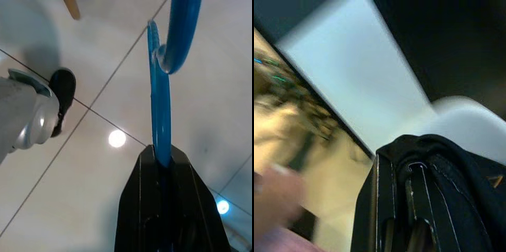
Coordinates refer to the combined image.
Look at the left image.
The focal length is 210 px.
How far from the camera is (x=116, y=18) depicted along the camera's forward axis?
22.08 inches

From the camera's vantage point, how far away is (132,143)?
0.679 m

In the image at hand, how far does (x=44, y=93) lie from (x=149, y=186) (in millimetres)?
314

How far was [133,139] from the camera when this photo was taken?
67.6 cm

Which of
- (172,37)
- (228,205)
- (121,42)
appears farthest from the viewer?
(228,205)

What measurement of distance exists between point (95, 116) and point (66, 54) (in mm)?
188

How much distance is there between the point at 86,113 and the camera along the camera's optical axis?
0.641 metres

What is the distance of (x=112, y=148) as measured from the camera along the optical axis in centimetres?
67.7

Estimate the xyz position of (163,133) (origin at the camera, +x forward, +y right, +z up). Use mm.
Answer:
(80, 14, -3)

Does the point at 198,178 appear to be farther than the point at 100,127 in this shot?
No

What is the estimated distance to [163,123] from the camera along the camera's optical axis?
3.16 inches

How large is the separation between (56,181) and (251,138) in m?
0.684

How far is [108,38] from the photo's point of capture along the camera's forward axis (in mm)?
577

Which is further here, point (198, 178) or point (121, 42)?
point (121, 42)

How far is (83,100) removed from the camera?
2.060 ft

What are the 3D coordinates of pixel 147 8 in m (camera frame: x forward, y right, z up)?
(0.561, 0.059, 0.318)

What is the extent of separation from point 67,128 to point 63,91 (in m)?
0.120
